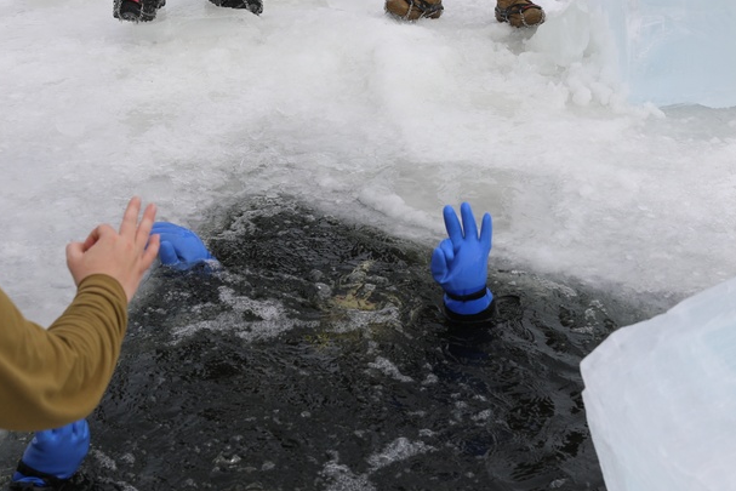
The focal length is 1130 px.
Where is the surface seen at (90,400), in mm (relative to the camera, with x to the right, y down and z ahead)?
(-384, 215, 1554)

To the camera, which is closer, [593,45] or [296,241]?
[296,241]

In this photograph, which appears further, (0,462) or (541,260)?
(541,260)

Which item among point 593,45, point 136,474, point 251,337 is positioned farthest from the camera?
point 593,45

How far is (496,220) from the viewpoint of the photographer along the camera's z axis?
3624mm

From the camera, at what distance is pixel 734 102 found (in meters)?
4.35

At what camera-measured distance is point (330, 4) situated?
17.5ft

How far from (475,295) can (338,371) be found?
1.48 feet

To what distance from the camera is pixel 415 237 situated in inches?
139

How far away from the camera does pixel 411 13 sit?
5.11 metres

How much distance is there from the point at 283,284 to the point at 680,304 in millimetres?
1515

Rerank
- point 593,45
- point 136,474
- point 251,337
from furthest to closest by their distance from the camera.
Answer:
point 593,45
point 251,337
point 136,474

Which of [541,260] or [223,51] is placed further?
[223,51]

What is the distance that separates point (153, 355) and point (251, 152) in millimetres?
1305

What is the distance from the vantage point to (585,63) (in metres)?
4.52

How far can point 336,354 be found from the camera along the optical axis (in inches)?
115

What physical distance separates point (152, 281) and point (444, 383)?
948 millimetres

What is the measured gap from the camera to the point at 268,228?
11.7 feet

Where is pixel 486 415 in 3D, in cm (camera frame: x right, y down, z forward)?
(29, 41, 271)

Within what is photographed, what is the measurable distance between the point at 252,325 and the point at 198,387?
0.31 metres

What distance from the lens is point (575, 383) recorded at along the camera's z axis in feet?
9.30

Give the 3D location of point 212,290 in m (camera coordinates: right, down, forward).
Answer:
(-0.44, 0.13, 3.20)

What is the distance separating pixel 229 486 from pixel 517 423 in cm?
71
